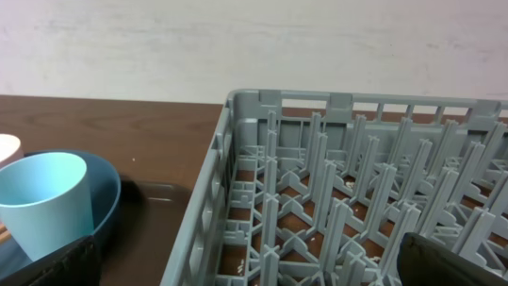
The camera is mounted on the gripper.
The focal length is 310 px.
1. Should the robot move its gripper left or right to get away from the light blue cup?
right
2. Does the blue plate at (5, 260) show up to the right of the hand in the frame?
no
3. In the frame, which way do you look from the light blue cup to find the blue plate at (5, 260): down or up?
down
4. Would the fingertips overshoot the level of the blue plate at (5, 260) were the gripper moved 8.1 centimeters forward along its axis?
no
